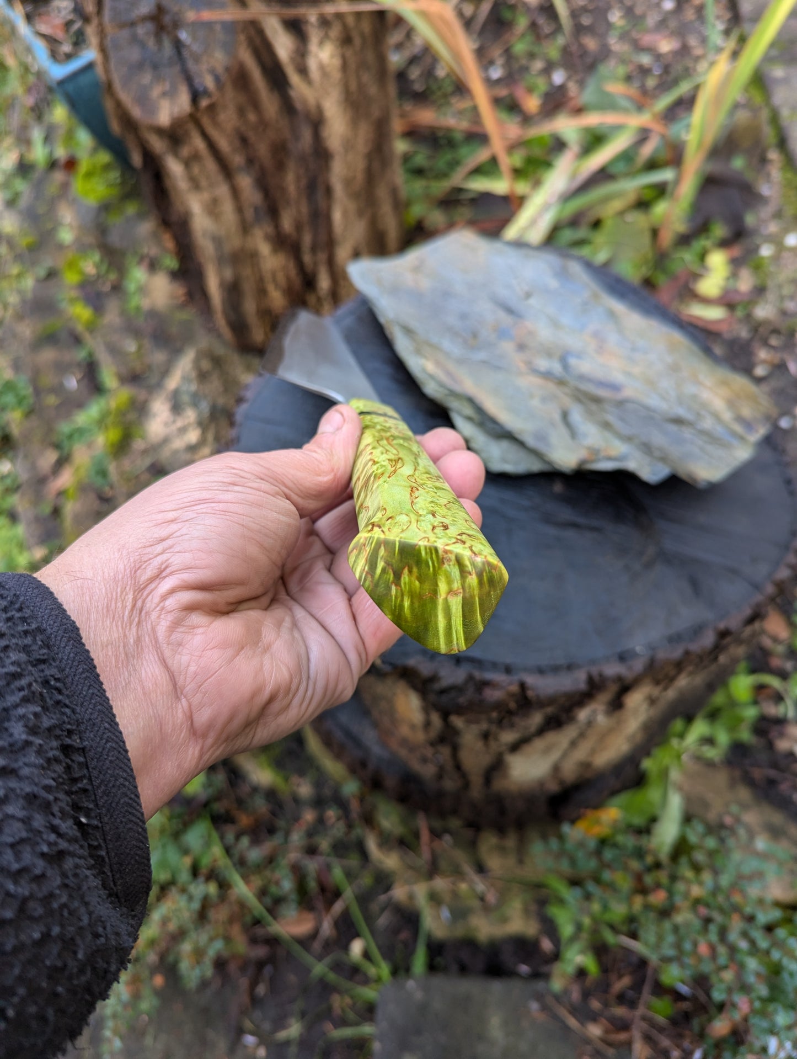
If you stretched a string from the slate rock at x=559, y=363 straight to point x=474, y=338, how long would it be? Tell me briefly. Roughly 5.6 centimeters in a straight line.
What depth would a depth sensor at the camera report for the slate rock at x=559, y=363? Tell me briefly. 56.5 centimeters from the camera.
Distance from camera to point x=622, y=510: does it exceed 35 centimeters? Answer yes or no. Yes.
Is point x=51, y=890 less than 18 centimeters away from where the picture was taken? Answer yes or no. No.
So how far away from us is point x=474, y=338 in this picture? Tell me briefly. Roughly 57.9 centimeters.
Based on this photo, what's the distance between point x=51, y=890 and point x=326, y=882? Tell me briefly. Looks like 41.3 centimeters.
